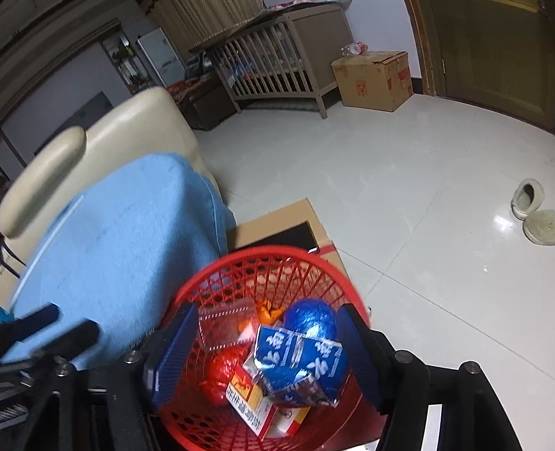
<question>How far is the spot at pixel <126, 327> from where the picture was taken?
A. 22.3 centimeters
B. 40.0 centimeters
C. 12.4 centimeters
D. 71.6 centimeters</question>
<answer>A.</answer>
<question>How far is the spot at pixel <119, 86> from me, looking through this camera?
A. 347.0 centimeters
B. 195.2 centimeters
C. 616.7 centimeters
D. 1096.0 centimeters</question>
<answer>A.</answer>
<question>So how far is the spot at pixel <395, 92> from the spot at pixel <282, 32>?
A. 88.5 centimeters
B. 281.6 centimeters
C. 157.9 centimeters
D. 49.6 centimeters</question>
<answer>A.</answer>
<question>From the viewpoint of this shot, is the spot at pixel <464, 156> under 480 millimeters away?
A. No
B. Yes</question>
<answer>A.</answer>
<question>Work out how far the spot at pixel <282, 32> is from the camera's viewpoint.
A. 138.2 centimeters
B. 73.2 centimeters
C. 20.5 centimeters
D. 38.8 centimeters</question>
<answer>A.</answer>
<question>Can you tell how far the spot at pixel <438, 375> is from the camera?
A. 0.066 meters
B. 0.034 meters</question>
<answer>A.</answer>
